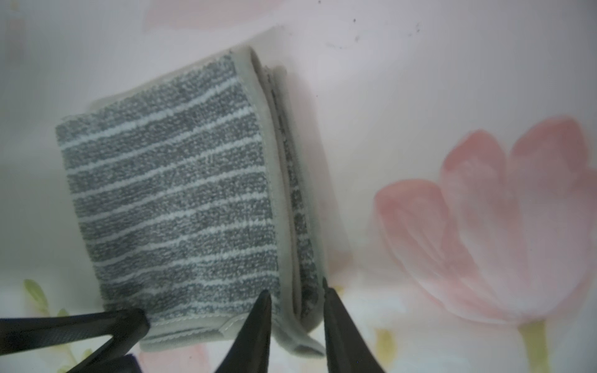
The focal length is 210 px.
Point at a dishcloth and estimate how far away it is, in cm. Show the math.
Position in the image: (191, 193)
Edge pixels: (164, 76), (224, 338)
Span in the image = √((224 − 164)² + (338 − 76)²) = 269 px
True span ≈ 14.5 cm
Depth = focal length × true span / span in the image = 210 × 14.5 / 269 = 11.3 cm
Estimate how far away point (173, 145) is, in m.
0.113
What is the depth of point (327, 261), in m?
0.122
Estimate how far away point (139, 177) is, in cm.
11.7
